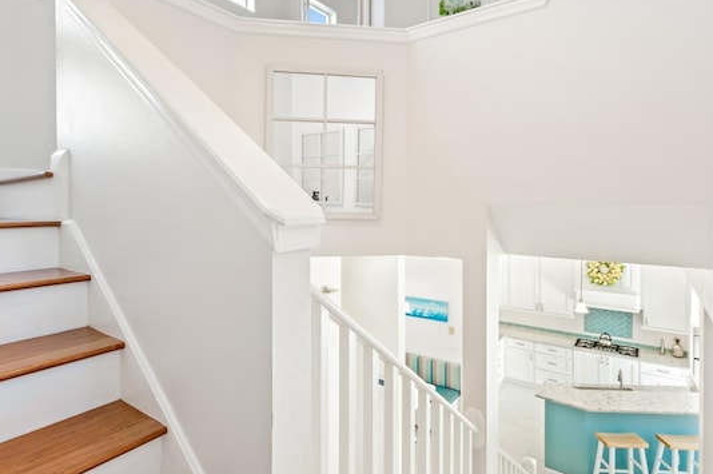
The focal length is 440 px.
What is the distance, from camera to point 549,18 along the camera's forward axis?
2.32 m

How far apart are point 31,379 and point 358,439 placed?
3.25 meters

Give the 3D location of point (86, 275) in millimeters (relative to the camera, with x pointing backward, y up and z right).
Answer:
(-1448, -126, -887)

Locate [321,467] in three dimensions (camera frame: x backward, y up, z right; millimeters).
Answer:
(-1280, -668, -102)

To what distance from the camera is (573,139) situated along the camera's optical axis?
2.33 meters

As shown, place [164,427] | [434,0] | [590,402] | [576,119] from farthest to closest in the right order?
[590,402] → [434,0] → [576,119] → [164,427]

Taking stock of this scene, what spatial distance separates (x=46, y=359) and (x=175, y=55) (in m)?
1.89

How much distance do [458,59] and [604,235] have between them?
4.44ft

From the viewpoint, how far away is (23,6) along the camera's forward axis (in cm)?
279

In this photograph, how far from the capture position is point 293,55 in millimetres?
2808

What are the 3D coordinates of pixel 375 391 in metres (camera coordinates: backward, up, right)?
(-1.34, -0.47, 0.06)

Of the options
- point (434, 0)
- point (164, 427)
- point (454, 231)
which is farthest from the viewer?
point (434, 0)

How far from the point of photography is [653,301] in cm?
584

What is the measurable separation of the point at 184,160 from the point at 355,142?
1.99 m

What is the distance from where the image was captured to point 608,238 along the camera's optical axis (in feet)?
7.85

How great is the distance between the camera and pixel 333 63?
2.83 metres

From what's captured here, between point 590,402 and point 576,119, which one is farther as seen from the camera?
point 590,402

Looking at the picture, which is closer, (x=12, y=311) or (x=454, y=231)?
(x=12, y=311)

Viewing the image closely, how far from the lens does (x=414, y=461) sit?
5.36 feet

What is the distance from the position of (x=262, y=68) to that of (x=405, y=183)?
120cm

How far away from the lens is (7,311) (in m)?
1.28

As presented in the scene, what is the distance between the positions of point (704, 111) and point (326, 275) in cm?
373

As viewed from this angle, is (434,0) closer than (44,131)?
No
